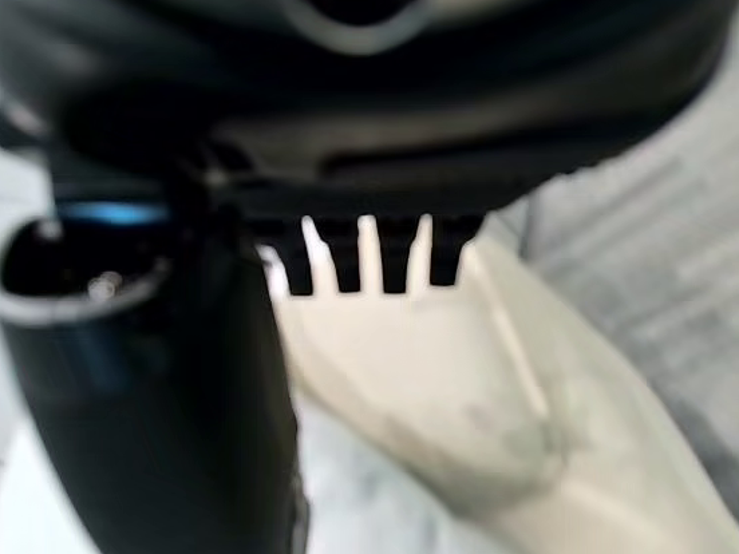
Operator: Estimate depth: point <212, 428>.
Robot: 7.4 cm
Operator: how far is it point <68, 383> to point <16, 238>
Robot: 2.4 cm
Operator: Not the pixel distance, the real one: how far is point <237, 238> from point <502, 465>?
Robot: 22.9 cm
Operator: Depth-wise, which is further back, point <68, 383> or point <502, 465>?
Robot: point <502, 465>
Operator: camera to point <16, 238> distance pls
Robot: 6.6 cm
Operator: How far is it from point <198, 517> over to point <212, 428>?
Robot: 2.1 cm
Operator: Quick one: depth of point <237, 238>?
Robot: 7.7 cm
